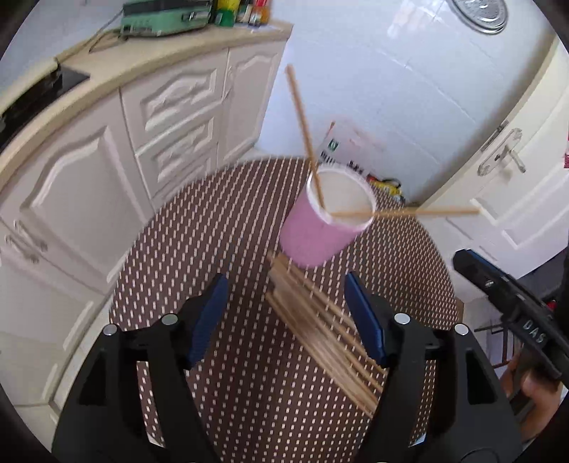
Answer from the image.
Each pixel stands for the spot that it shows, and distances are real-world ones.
<question>Please give distance of point (x=462, y=186) from point (x=149, y=95).</question>
<answer>105.4 cm.</answer>
<question>How far is point (x=396, y=301) from where the picture was taken?</question>
<answer>29.1 cm.</answer>
<question>Does point (x=101, y=270) sit beyond the 100 cm mark from the camera? (yes/no)</question>
<answer>No.</answer>
<question>Is the camera closer to point (x=307, y=364) than to point (x=373, y=161)? (yes/no)</question>
<answer>Yes.</answer>
<question>I need to know: is point (x=462, y=186) nearer the camera than point (x=149, y=95) is? (yes/no)</question>
<answer>No.</answer>
<question>What's the camera's distance to point (x=118, y=195)?</question>
<answer>50.8 cm.</answer>
<question>How much distance lies between point (x=307, y=364) and point (x=101, y=270), point to point?</question>
<answer>76.5 cm.</answer>
<question>In the actual world, point (x=396, y=301) is how far from point (x=118, y=195)?</question>
<answer>73.0 cm.</answer>
